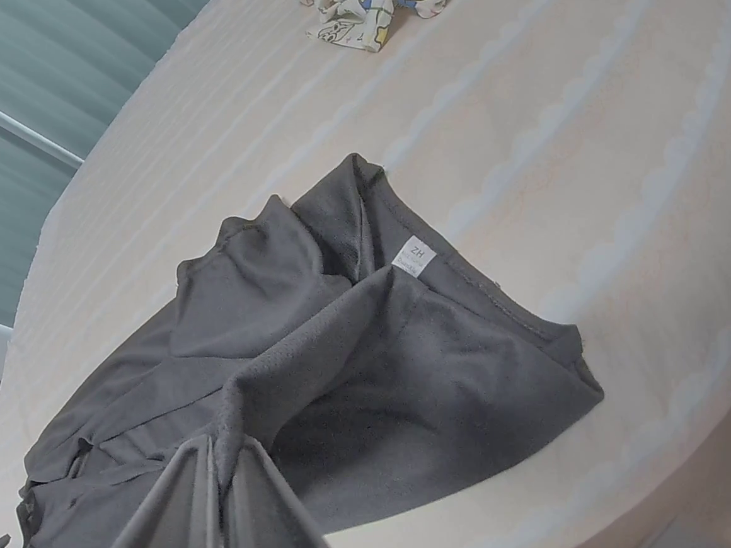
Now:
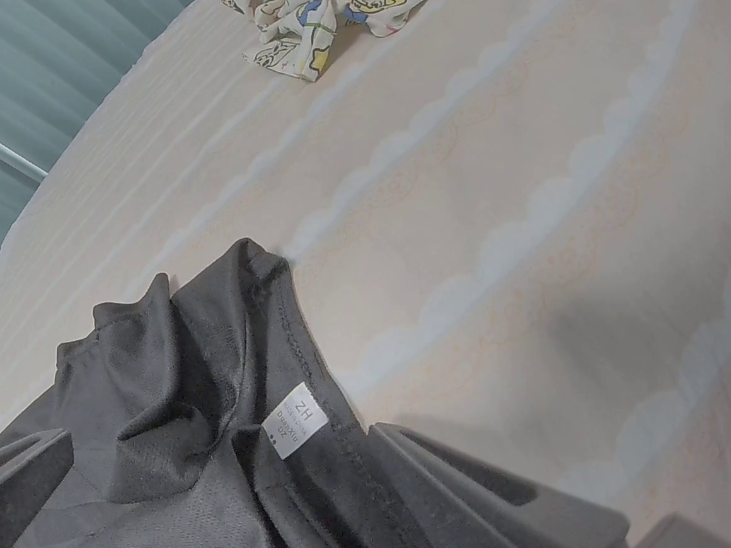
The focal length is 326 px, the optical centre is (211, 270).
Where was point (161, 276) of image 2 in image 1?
[274, 197]
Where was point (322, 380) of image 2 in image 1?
[427, 232]
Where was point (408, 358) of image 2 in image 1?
[479, 210]
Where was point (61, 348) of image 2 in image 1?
[182, 266]
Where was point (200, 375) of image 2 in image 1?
[330, 250]
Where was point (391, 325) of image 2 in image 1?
[464, 195]
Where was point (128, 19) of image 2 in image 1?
[156, 7]
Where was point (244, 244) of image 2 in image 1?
[354, 157]
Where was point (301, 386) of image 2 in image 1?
[413, 238]
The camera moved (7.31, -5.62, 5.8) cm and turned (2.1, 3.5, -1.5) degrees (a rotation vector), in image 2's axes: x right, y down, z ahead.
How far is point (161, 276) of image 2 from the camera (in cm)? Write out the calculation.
In image 1: (274, 197)
Lens distortion: small
With the camera's turn undone = (274, 197) rotated by (-2.1, -3.5, 1.5) degrees = (255, 211)
Shift in x = 255 - 161 = 94 px
Pixels from centre = 255 - 211 = 44 px
Depth = (focal length × move right - pixels from centre × move ahead) / shift = (326 × 7.31 - 44 × 5.8) / 94 = (2383.06 - 255.2) / 94 = 2127.86 / 94 = 22.6 cm
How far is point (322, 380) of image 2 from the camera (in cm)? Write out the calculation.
In image 1: (427, 232)
Lens distortion: too large to triangulate
Depth ≈ 12.2 cm
